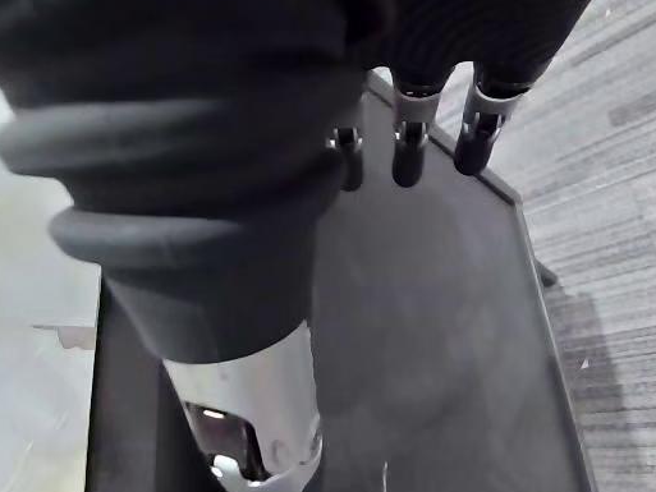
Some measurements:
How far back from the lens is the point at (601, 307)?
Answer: 552 mm from the camera.
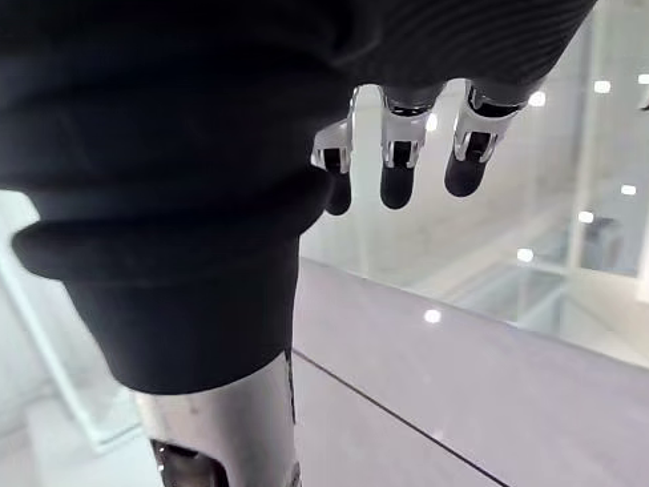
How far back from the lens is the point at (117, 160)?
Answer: 48 mm from the camera.
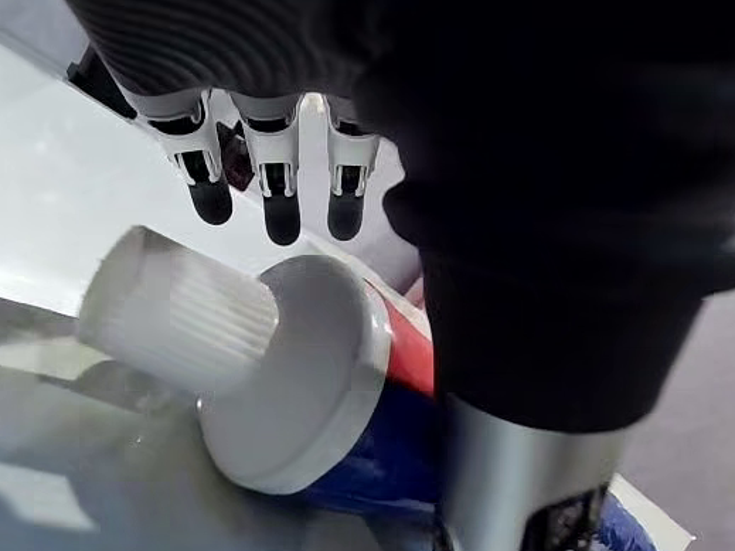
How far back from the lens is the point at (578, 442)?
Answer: 69 mm from the camera.
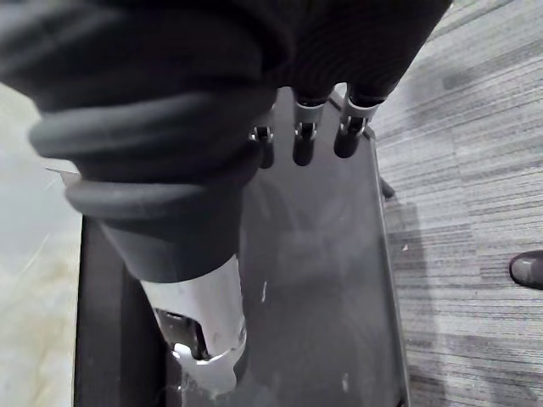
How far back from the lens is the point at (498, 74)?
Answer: 527 mm from the camera.
